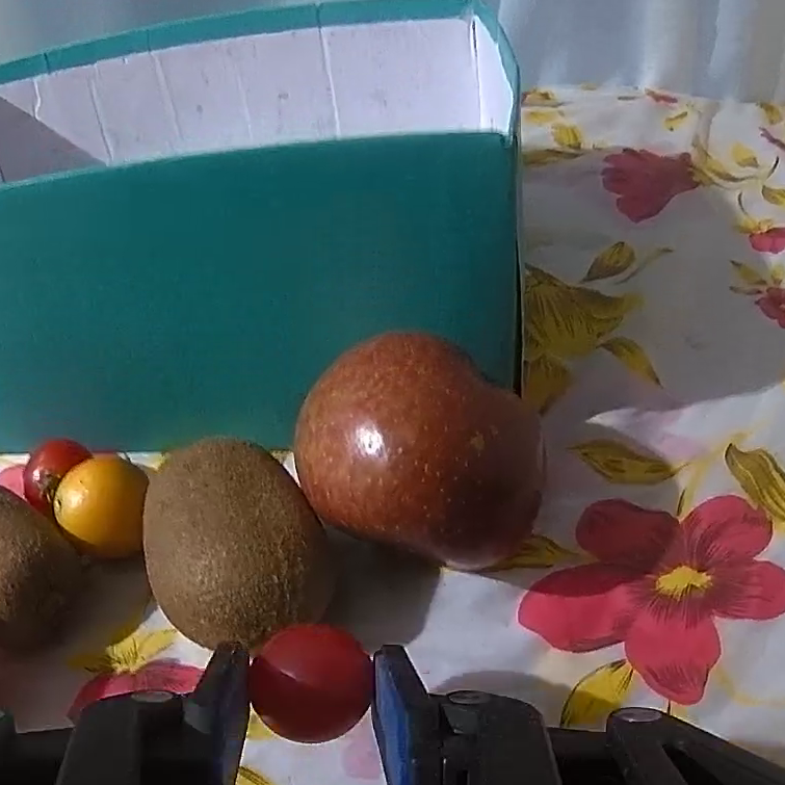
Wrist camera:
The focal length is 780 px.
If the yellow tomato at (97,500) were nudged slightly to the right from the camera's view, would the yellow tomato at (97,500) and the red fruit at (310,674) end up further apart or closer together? closer together
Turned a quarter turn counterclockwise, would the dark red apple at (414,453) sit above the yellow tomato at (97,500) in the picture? yes
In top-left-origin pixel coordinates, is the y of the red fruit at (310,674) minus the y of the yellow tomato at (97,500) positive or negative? positive
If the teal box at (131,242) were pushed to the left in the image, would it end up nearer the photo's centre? no
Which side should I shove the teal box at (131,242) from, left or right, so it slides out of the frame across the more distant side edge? left
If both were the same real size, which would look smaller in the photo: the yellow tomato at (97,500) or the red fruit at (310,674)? the yellow tomato
